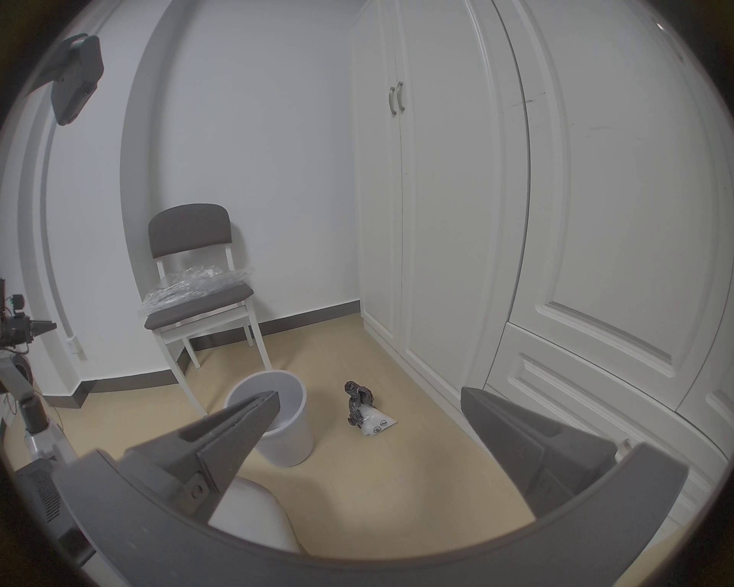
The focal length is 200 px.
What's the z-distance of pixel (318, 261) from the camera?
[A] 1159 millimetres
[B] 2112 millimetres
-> [A]
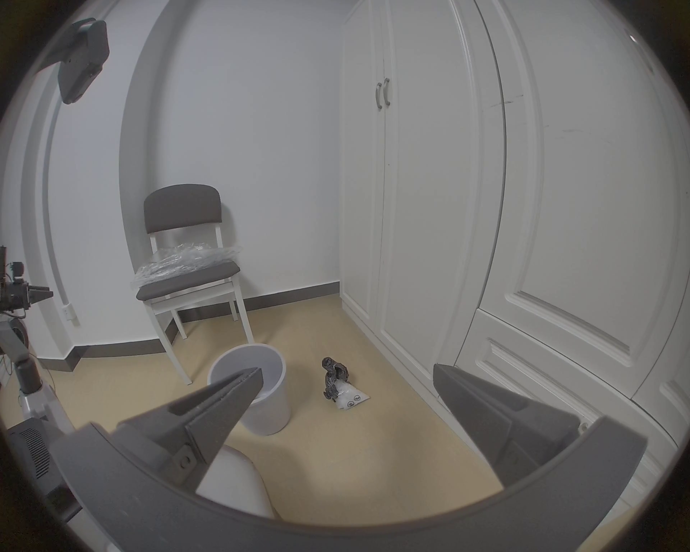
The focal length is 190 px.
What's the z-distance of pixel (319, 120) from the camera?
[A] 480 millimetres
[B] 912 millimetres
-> [B]
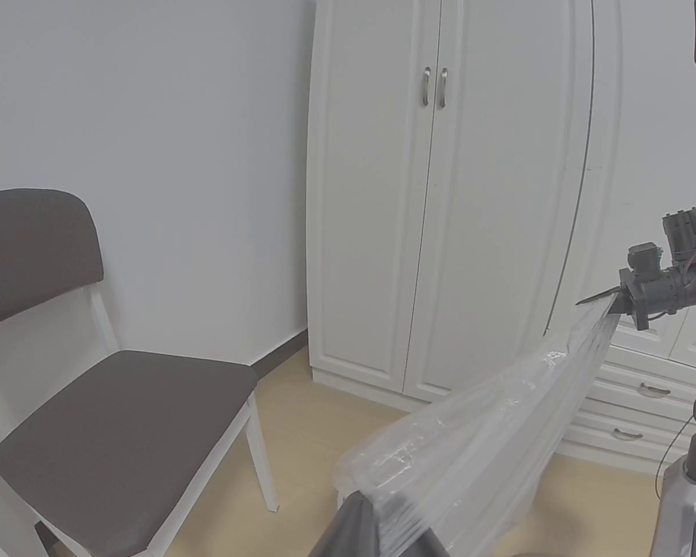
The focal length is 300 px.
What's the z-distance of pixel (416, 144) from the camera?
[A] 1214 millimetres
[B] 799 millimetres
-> [B]
